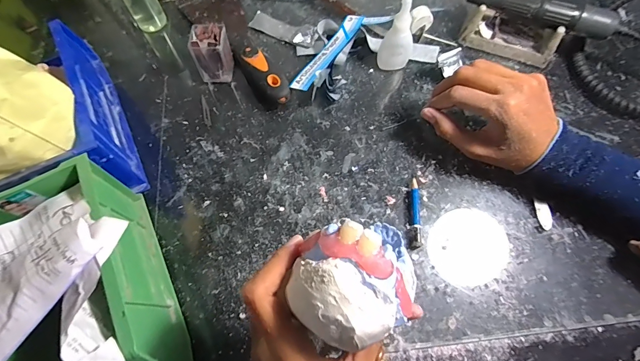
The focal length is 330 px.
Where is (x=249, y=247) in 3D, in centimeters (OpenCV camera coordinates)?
(-6.5, 6.1, 30.1)

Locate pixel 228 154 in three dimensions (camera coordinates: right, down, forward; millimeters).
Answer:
(-95, -27, 337)

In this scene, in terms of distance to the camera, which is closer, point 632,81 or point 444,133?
point 444,133

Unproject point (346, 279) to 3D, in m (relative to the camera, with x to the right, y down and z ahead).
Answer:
(0.012, 0.044, 0.149)

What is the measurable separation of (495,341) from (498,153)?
156 millimetres

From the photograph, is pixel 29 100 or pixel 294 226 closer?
pixel 29 100

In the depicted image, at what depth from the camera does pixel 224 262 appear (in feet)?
0.97

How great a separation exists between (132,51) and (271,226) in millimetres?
400

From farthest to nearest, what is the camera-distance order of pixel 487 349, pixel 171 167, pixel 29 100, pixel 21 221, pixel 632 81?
pixel 632 81 > pixel 171 167 > pixel 487 349 > pixel 21 221 > pixel 29 100

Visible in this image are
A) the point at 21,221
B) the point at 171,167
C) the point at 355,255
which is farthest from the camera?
the point at 171,167

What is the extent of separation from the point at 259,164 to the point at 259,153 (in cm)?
1.3

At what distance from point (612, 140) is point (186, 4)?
507mm

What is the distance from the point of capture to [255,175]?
0.33 m

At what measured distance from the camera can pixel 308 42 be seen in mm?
389

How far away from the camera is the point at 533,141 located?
0.28m

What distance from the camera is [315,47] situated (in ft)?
1.28

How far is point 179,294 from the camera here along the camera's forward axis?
11.14 inches

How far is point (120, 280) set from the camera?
21.5cm

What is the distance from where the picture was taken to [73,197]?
0.791 ft

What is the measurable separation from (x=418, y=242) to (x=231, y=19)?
340mm

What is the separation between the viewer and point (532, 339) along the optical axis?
27.1 centimetres

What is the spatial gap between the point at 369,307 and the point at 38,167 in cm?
24.8

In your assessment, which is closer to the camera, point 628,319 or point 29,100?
point 29,100
